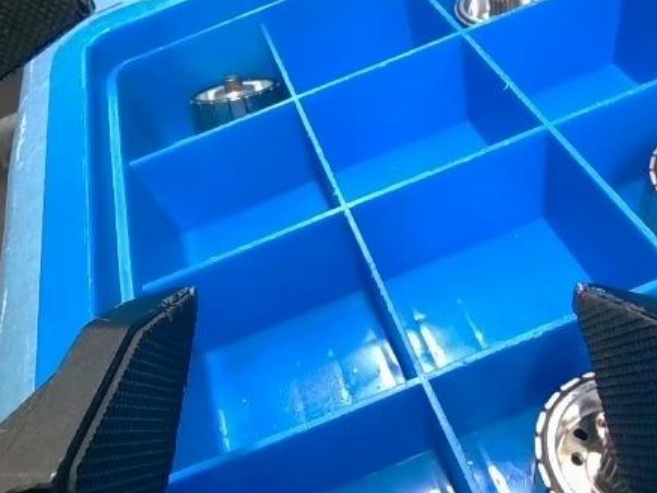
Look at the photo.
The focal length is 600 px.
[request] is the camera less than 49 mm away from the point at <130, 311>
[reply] no
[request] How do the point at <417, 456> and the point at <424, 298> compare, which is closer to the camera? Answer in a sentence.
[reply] Looking at the point at <417, 456> and the point at <424, 298>, the camera sits closer to the point at <417, 456>.
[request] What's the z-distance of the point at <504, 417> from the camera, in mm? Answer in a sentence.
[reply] The camera's distance to the point at <504, 417> comes out to 138 mm.
